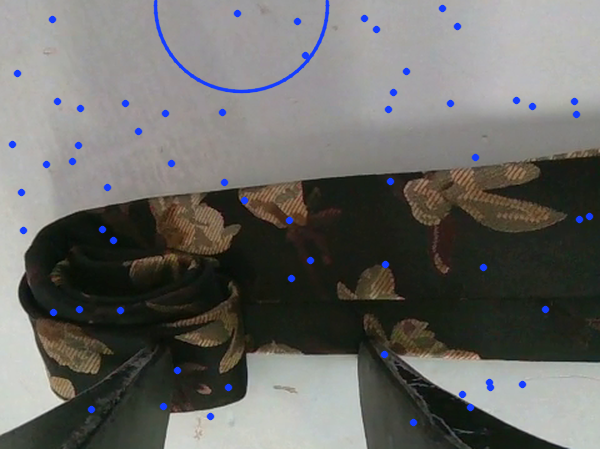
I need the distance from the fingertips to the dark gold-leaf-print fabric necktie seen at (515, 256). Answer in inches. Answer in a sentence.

The dark gold-leaf-print fabric necktie seen at (515, 256) is 2.7 inches away.

